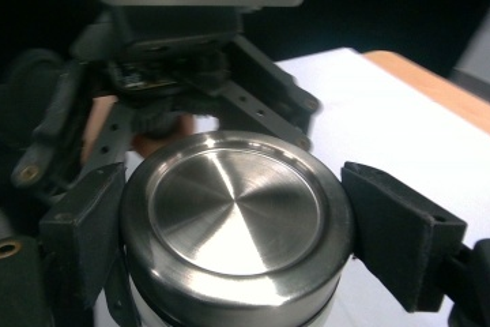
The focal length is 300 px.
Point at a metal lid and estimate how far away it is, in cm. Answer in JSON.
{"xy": [236, 222], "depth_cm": 8.0}
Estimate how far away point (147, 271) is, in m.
0.084
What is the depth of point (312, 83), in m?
0.498
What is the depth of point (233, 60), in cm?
13.9
